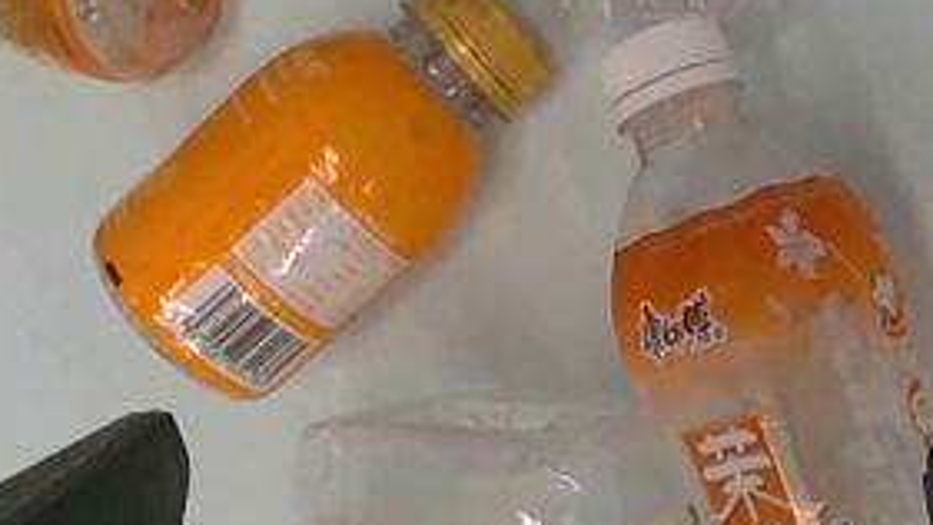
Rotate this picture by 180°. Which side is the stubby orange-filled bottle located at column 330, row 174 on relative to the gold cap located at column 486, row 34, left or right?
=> right
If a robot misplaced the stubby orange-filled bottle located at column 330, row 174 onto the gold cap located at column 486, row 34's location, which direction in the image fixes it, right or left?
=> left
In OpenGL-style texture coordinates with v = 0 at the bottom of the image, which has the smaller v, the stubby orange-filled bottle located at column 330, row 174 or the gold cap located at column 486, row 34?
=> the stubby orange-filled bottle
